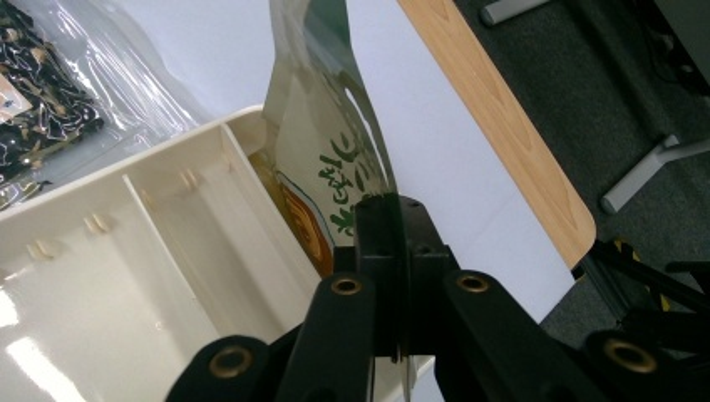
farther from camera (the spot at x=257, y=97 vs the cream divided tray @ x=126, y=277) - the spot at x=257, y=97
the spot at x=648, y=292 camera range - 130 cm
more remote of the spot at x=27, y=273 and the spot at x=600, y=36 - the spot at x=600, y=36
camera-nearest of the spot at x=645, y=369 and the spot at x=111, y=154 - the spot at x=645, y=369
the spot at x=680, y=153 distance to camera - 133 cm
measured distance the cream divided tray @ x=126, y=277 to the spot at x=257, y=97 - 13 cm
